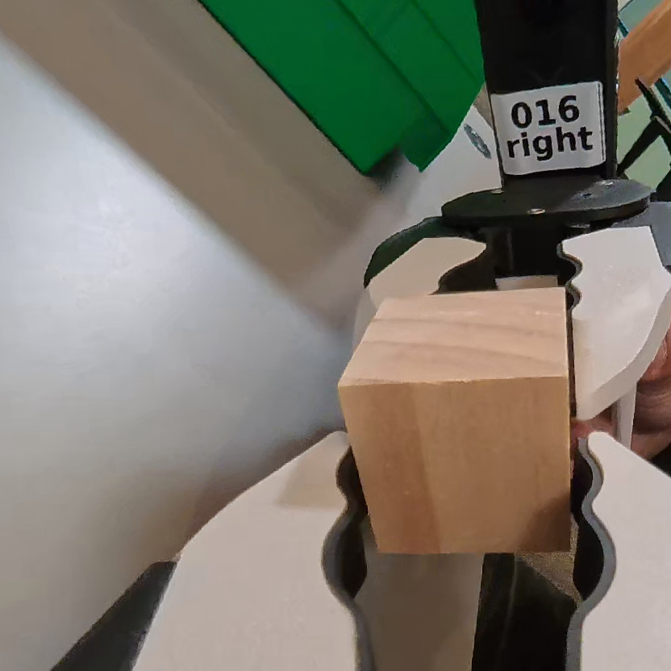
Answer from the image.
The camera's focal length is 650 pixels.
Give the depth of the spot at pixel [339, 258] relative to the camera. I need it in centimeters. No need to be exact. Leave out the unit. 31
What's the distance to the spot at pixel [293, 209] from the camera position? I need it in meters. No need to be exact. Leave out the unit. 0.31
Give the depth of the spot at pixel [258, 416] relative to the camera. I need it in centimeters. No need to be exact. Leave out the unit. 21
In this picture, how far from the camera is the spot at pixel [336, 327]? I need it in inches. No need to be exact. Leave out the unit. 11
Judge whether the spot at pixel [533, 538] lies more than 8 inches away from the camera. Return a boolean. False
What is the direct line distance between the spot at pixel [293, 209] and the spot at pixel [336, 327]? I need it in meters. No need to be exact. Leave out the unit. 0.06
